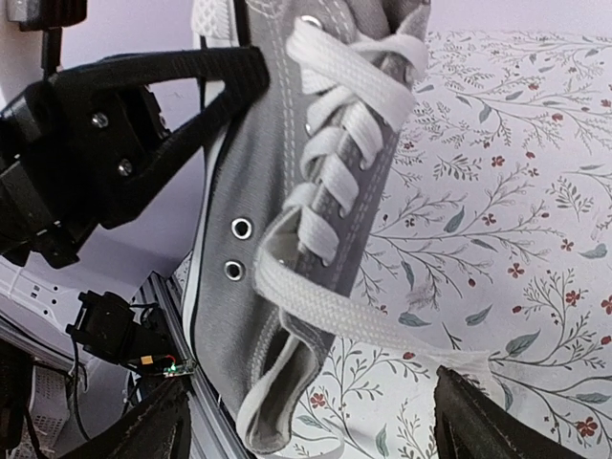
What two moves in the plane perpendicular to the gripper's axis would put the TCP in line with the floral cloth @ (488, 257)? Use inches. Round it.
The gripper should go 6 in to the right and 2 in down.
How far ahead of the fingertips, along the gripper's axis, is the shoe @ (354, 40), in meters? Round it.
0.04 m or so.
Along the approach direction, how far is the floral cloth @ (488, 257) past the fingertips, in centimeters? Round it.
17 cm or so.
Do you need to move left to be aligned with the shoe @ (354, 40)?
Nope.
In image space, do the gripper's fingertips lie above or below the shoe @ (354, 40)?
In the picture, the gripper's fingertips are below the shoe @ (354, 40).
